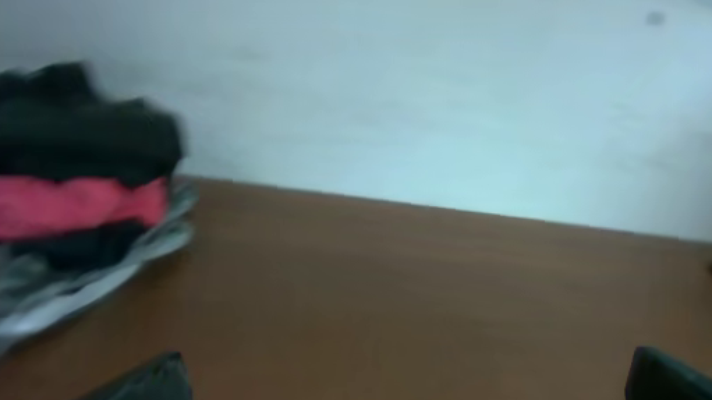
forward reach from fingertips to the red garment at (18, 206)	8.9 inches
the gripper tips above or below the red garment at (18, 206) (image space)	below
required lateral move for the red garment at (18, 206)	left
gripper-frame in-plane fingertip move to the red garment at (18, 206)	11.4 inches to the left, 2.7 inches down
